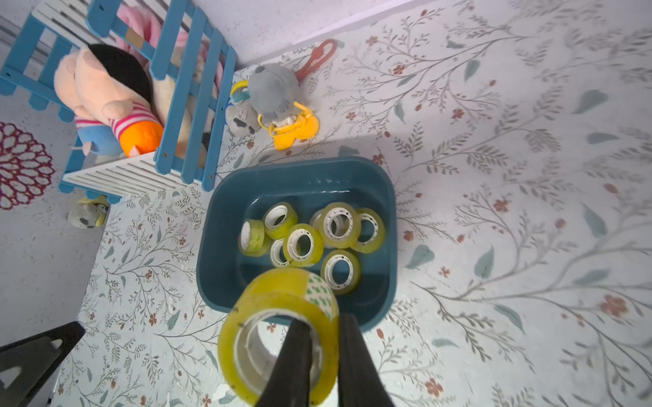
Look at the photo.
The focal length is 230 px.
**Question:** which one closer to camera, the surface at (x=505, y=352) or the surface at (x=209, y=151)?
1. the surface at (x=209, y=151) 2. the surface at (x=505, y=352)
**Answer:** 2

**Question:** How far is the surface at (x=351, y=166) from me, looking through this camera?
1. 17.1 centimetres 2. 25.6 centimetres
**Answer:** 2

**Question:** What's the camera depth reading for the surface at (x=571, y=332)?
1. 9.9 centimetres 2. 5.0 centimetres 3. 2.5 centimetres 4. 19.6 centimetres
**Answer:** 4

